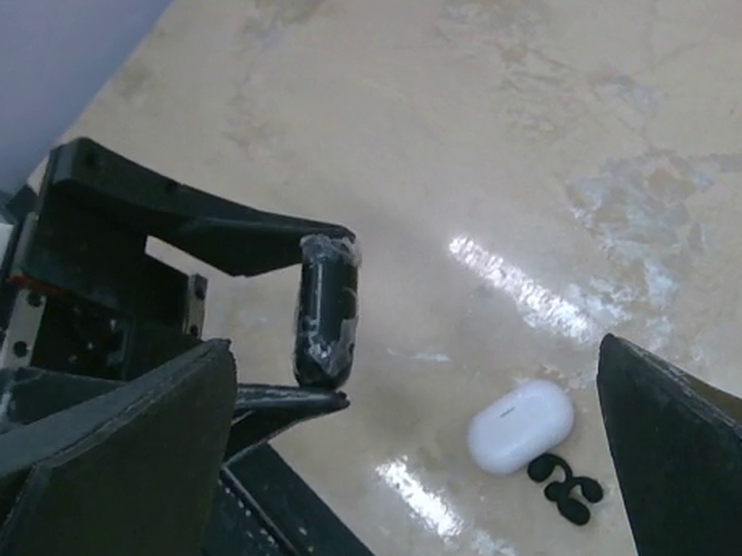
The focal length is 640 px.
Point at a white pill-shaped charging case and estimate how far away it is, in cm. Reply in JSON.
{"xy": [524, 424], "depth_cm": 36.3}
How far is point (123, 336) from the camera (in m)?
0.266
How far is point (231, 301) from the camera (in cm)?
49.9
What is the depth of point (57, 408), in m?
0.214
